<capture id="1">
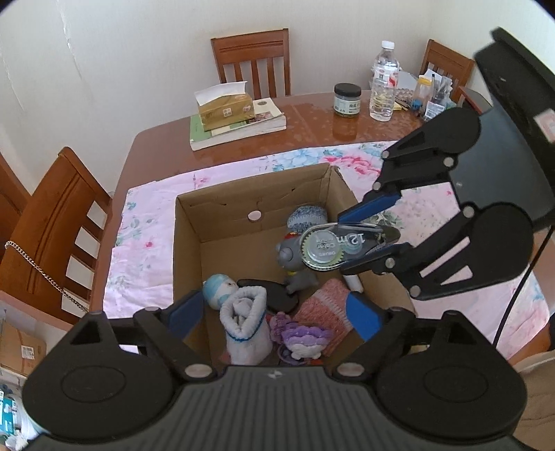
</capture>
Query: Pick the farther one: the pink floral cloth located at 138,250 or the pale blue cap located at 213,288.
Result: The pink floral cloth.
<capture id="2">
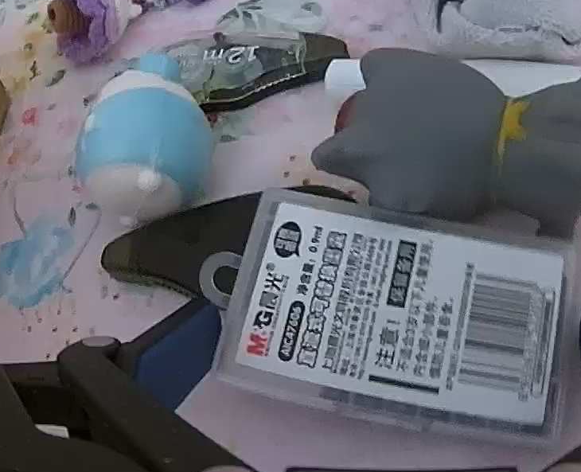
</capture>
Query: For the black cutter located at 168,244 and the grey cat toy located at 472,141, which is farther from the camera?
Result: The black cutter.
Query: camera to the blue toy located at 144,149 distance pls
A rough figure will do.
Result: 17 cm.
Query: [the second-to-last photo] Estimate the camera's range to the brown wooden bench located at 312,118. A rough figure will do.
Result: 62 cm.
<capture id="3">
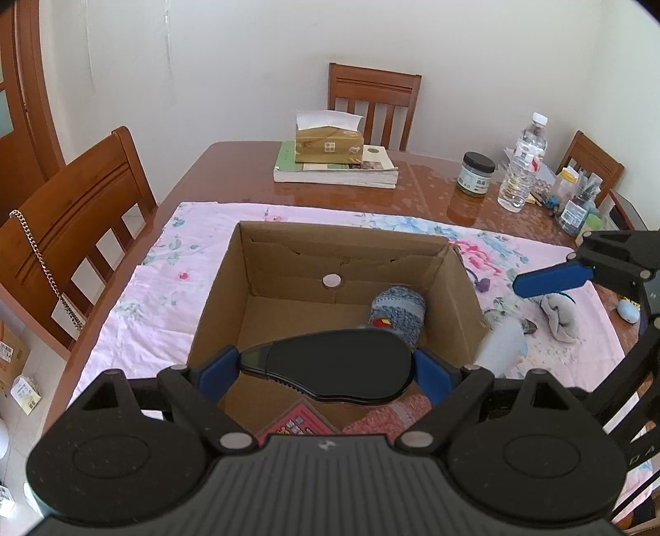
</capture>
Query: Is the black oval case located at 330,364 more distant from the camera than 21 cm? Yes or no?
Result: No.
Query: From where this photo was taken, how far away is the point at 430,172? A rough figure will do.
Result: 64 cm.
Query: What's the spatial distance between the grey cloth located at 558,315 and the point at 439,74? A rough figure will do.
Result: 120 cm.
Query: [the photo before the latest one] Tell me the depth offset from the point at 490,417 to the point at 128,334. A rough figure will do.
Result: 5 cm.
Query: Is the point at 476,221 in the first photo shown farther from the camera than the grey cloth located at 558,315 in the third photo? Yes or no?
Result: No.
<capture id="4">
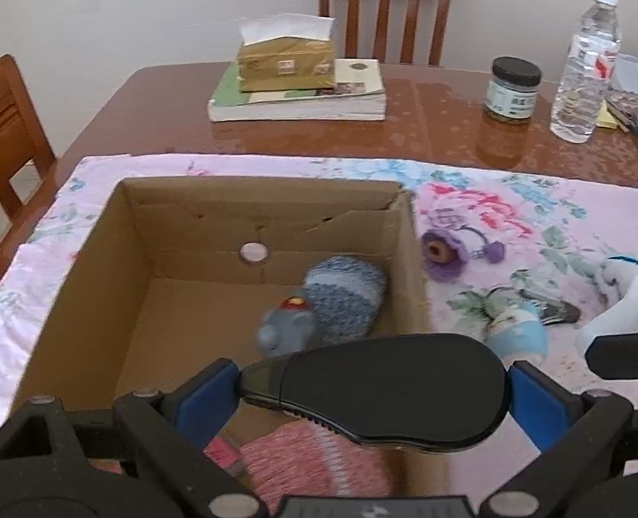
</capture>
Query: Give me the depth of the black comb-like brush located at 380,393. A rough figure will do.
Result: 13 cm.
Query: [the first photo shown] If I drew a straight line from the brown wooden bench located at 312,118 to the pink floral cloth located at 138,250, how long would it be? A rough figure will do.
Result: 52 cm.
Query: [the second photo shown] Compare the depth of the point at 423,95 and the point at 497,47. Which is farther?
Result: The point at 497,47.
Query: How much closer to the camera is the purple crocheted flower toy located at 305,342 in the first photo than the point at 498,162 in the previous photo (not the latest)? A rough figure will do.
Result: 107 cm.
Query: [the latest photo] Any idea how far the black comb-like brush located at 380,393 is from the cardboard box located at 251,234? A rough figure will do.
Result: 25 cm.
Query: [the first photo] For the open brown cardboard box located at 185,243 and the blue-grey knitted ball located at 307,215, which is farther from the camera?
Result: The blue-grey knitted ball.
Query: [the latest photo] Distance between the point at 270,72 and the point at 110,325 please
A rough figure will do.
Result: 41 cm.
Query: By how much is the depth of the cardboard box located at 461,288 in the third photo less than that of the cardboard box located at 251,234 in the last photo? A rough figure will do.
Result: 10 cm.
